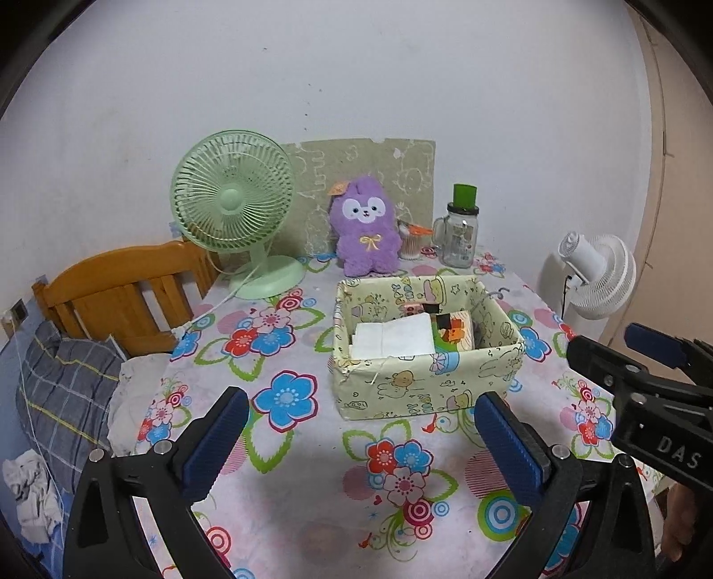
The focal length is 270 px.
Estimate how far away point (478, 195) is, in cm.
63.2
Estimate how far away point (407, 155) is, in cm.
56.2
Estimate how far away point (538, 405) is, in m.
0.28
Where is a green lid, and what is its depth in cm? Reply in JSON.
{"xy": [464, 193], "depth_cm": 50.5}
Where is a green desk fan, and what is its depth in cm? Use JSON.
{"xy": [234, 184], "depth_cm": 35.3}
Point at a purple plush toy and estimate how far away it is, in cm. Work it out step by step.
Location: (362, 220)
Edge pixels: (337, 233), (395, 220)
Apparent size = √((395 - 337)² + (233 - 220)²) = 59 px
Physical size ≈ 12.6 cm
Depth = focal length · physical size / apparent size = 270 · 12.6 / 59 = 57.7 cm
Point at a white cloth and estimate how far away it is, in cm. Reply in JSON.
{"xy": [139, 377], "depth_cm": 44.1}
